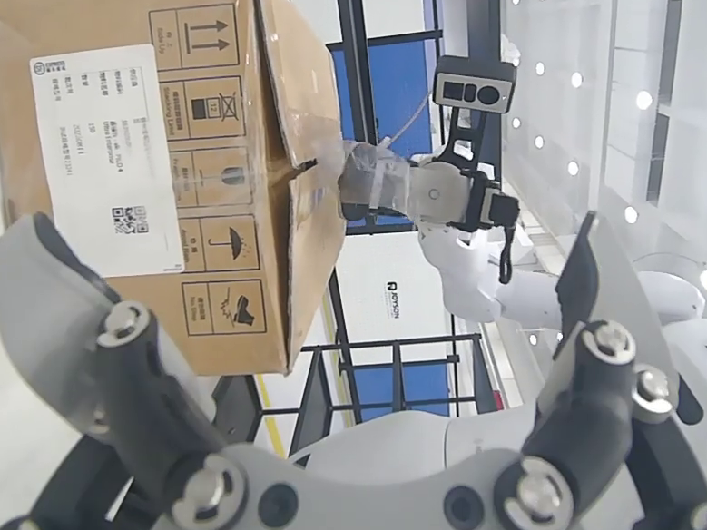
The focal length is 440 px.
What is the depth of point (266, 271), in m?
0.248
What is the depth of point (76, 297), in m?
0.078
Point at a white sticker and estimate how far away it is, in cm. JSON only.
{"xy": [98, 101], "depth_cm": 23.6}
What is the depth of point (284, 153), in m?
0.266
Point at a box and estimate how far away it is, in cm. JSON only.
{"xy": [167, 107], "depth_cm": 23.6}
